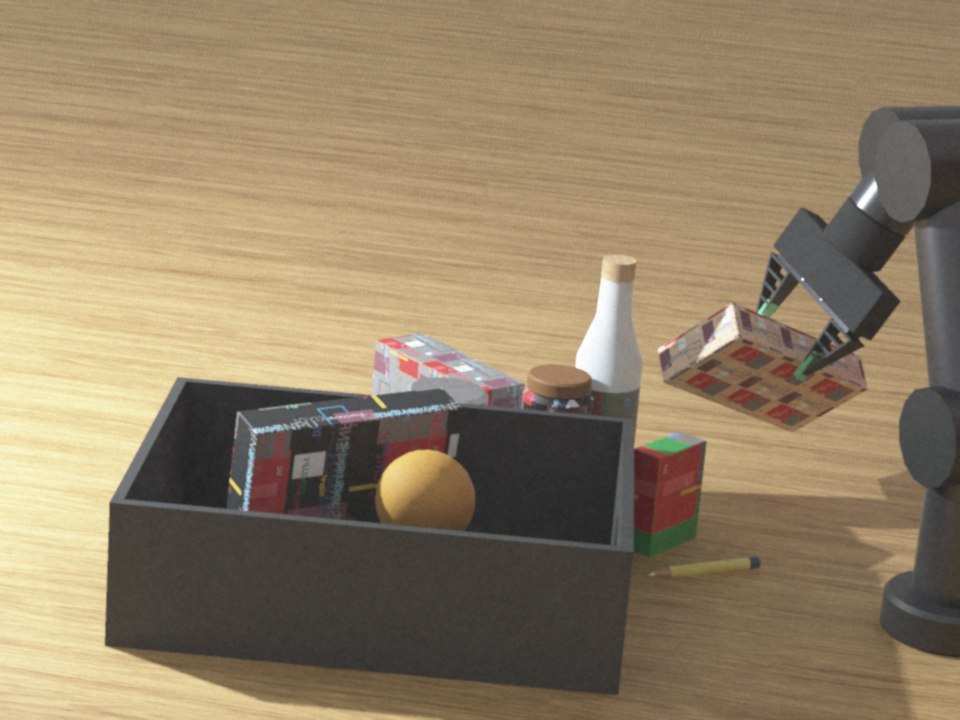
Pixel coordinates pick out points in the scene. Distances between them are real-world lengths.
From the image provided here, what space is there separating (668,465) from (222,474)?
391 mm

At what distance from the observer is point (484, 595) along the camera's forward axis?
75.95 inches

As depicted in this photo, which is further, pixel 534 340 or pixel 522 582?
pixel 534 340

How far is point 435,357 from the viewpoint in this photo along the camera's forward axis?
240.4cm

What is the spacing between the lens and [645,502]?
2.204 meters

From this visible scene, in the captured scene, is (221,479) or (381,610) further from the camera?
(221,479)

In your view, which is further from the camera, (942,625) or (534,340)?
(534,340)

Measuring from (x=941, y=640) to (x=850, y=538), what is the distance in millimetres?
249

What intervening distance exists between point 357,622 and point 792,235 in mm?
640

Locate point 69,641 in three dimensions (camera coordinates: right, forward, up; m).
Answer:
(-0.319, 1.964, -0.219)

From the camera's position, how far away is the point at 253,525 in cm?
192.2

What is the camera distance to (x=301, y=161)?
11.296ft

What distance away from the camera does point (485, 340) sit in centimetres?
276.0

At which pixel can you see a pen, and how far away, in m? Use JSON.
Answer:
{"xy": [709, 567], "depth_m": 2.184}

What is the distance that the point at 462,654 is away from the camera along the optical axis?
1.946 meters

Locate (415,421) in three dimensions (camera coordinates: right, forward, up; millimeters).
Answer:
(-52, 2052, -50)

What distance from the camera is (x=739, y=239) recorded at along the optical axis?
323.7cm

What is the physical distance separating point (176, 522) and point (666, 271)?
125.6 centimetres
